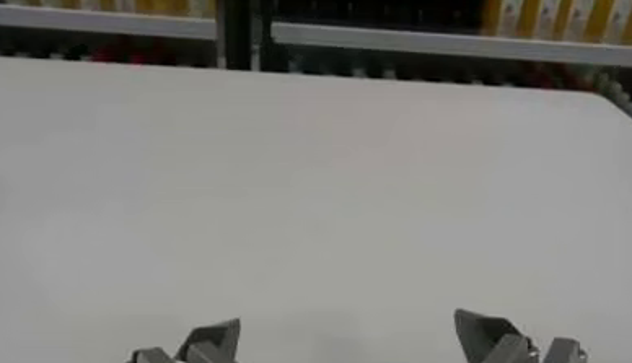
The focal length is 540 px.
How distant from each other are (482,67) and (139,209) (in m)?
1.108

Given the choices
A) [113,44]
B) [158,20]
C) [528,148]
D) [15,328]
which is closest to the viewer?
[15,328]

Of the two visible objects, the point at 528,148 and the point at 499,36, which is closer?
the point at 528,148

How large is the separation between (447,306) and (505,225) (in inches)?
4.30

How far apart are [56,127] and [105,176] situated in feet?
0.341

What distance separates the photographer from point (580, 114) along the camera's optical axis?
1.953 feet

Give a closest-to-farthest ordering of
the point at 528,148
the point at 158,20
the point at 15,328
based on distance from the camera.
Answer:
1. the point at 15,328
2. the point at 528,148
3. the point at 158,20

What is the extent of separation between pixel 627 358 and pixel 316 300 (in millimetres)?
178

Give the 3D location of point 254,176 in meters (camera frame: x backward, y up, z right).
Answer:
(-0.436, 0.003, -0.048)

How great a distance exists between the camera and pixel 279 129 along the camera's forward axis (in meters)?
0.514

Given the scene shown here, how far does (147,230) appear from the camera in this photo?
0.368 m

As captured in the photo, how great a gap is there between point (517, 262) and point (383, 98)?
28.6 centimetres

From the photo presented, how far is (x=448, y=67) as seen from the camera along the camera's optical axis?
1.312 meters

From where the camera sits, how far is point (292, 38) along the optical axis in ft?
3.570

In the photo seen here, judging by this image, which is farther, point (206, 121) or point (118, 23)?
point (118, 23)

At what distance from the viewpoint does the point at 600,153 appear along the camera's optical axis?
0.511 metres

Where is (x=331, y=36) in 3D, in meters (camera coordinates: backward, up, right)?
(-1.090, 0.286, 0.032)

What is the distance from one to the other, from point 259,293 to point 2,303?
142 mm

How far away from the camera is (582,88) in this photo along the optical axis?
1251mm

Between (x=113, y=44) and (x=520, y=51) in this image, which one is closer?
(x=520, y=51)

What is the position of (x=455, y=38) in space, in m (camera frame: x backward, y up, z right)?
(-1.087, 0.285, 0.280)

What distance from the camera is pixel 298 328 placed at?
11.69 inches

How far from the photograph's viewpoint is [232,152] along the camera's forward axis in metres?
0.470
